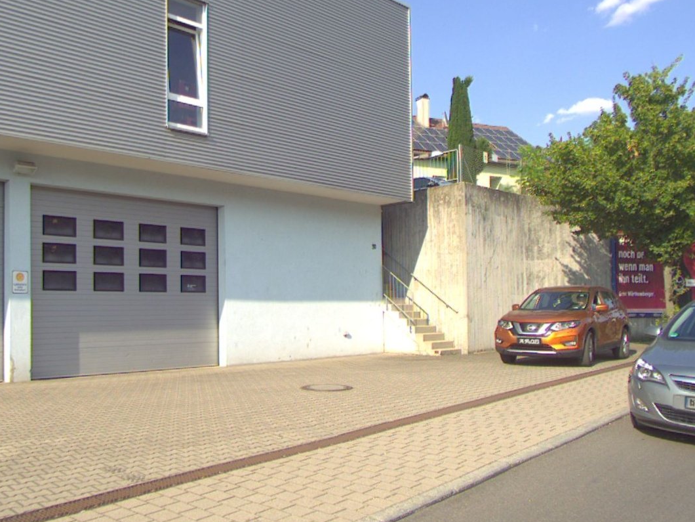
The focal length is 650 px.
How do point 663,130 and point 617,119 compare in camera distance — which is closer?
point 663,130

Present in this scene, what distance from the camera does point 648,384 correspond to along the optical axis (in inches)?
284

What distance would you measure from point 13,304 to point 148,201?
3627 mm

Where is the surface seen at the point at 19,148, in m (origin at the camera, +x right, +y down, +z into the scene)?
(-5.78, -1.94, 10.82)

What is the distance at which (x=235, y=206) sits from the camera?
14.7 m

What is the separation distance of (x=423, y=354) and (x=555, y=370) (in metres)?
4.55

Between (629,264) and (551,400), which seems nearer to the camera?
(551,400)

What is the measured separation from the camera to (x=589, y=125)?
58.9 ft

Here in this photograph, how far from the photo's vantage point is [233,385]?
1042cm

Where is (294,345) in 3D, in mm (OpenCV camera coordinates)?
(-1325, 1958, 15796)

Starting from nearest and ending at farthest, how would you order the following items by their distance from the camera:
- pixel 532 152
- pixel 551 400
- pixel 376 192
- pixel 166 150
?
pixel 551 400, pixel 166 150, pixel 376 192, pixel 532 152

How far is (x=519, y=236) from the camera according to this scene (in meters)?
20.2

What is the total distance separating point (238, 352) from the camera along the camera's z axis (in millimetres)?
14446

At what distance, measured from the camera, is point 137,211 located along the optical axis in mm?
13007

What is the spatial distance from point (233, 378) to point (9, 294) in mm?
4218

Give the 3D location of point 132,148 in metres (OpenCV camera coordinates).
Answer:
(-3.93, -1.99, 11.53)

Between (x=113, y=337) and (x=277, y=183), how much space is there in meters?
5.20

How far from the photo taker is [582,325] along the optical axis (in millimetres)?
13874

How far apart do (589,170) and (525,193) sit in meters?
2.40

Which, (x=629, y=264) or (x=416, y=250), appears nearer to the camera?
(x=416, y=250)

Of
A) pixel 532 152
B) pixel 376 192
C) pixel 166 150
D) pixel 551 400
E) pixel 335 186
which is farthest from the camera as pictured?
pixel 532 152

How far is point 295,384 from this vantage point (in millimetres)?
10360

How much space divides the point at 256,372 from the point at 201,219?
376 centimetres
